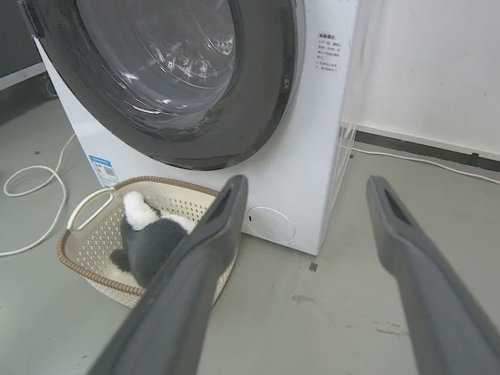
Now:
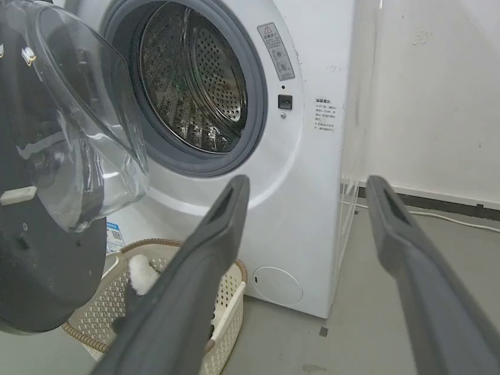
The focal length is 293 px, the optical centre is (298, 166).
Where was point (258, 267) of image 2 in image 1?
[252, 207]
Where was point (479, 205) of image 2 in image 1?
[474, 154]
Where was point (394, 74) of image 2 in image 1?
[404, 8]
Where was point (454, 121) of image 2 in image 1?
[463, 66]
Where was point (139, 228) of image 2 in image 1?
[132, 164]
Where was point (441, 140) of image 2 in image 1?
[446, 85]
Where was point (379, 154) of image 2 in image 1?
[380, 97]
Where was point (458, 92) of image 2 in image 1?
[471, 32]
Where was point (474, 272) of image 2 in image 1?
[461, 219]
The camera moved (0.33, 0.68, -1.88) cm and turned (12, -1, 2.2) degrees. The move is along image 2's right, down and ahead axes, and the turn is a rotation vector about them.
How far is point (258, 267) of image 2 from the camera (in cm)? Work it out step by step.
Same point in image 1: (252, 207)
Lens distortion: small
Corrected for the turn = (252, 207) rotated by (-12, 1, -2.2) degrees = (258, 274)
Shift in y = 274 - 267 = 7 px, too small to triangulate
Depth by eye ≈ 60.7 cm
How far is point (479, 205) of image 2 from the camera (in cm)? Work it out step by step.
Same point in image 1: (474, 154)
Lens distortion: small
Corrected for the turn = (474, 154) rotated by (-12, 1, -2.2) degrees = (484, 209)
Shift in x = 484 - 479 = 5 px, too small to triangulate
Depth by eye ≈ 94.0 cm
